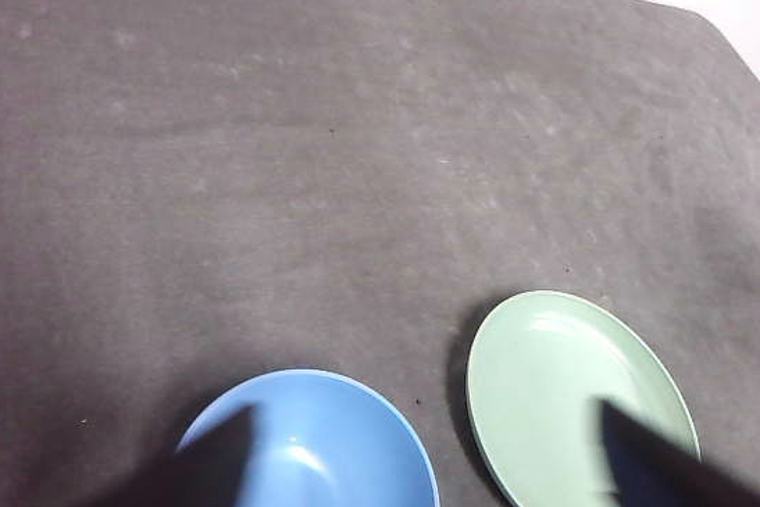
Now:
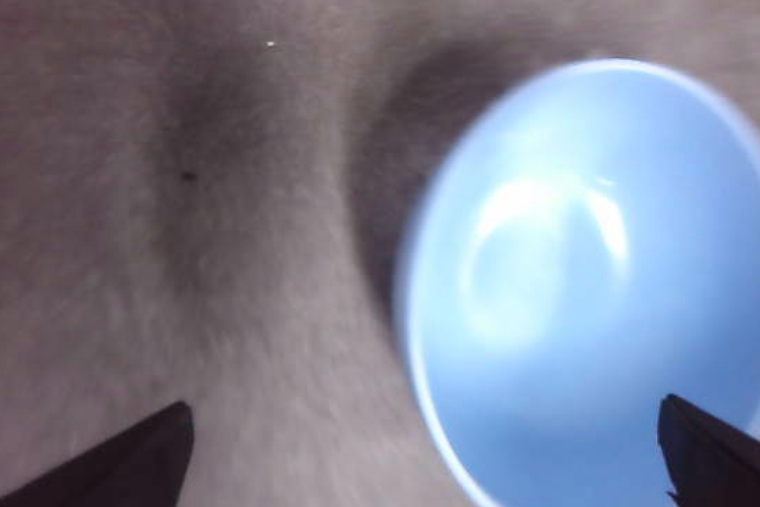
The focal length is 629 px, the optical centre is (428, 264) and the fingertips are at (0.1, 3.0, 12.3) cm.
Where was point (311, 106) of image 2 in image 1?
[113, 448]
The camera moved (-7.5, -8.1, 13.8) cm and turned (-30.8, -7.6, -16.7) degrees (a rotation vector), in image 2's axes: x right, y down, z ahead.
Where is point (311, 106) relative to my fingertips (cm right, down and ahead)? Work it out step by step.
Same point in image 1: (113, 448)
Lens distortion: small
With the camera's turn undone = (113, 448) rotated by (30.8, 7.6, 16.7) degrees = (217, 20)
Shift in x = 217 − 311 = -94 px
Pixels from centre = 217 − 428 = -211 px
Depth = (focal length × move right − pixels from centre × move ahead) / shift = (629 × (-7.5) − (-211) × 13.8) / (-94) = (-4717.5 − (-2911.8)) / (-94) = -1805.7 / (-94) = 19.2 cm
Right of the camera = (x − centre x) × depth / focal length = (311 − 428) × 19.2 / 629 = -3.6 cm
Down from the camera = (y − centre y) × depth / focal length = (106 − 264) × 19.2 / 629 = -4.8 cm
From the fingertips = (right, down, depth) − fingertips = (-3.6, -4.8, 19.2) − (0.1, 3.0, 12.3) = (-3.7, -7.8, 6.9) cm
Between the fingers? no
